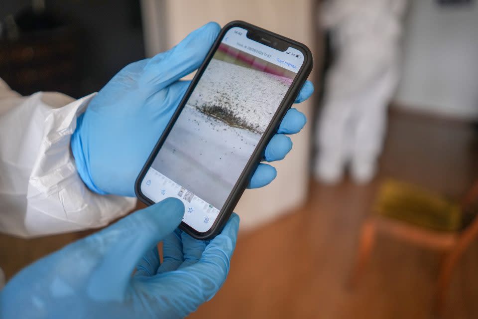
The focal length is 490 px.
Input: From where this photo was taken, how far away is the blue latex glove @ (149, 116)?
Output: The camera is 357 mm from the blue latex glove @ (149, 116).
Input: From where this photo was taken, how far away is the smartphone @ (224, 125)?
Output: The camera is 326 mm from the smartphone @ (224, 125).
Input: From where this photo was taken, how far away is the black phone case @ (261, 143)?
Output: The camera is 310 mm from the black phone case @ (261, 143).
